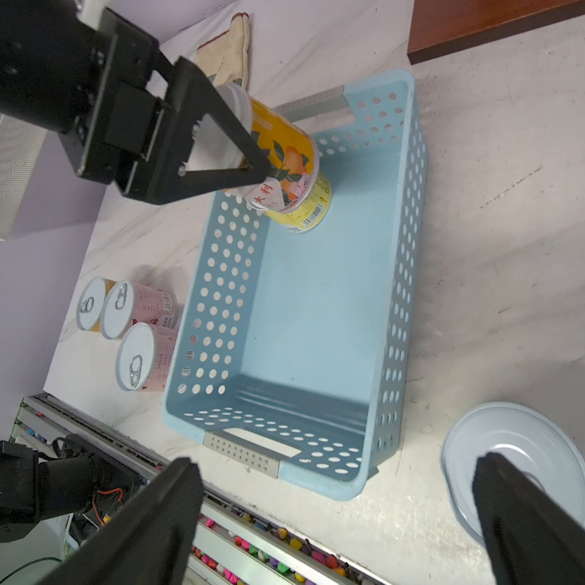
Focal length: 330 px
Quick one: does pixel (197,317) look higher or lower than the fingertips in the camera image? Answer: higher
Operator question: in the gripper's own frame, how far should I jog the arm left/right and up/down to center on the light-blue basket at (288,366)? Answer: left by 0.050 m, down by 0.136 m
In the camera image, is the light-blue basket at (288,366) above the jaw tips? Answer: yes
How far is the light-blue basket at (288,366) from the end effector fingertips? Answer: 0.255 m
